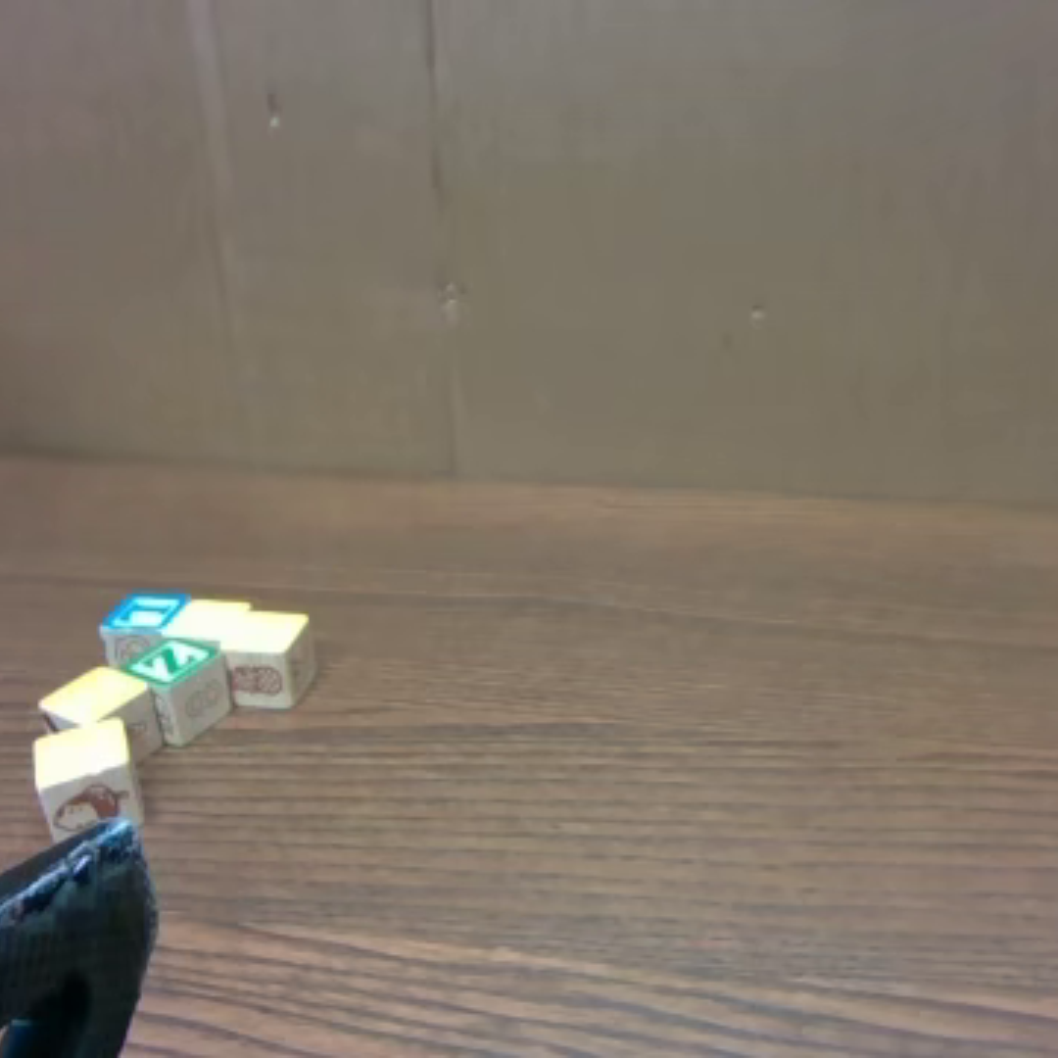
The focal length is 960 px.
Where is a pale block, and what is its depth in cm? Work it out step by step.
Pixel: (107, 695)
Opposite edges: (60, 691), (159, 727)
Apparent size = sqrt((159 - 60)^2 + (727 - 691)^2) = 105 px
Physical size ≈ 4.0 cm
Distance from the camera = focal length * physical size / apparent size = 960 * 4.0 / 105 = 36.6 cm
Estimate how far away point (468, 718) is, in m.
0.41
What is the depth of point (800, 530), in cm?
57.5
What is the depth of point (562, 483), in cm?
64.1
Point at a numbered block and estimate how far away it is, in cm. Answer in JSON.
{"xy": [80, 759], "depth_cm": 33.7}
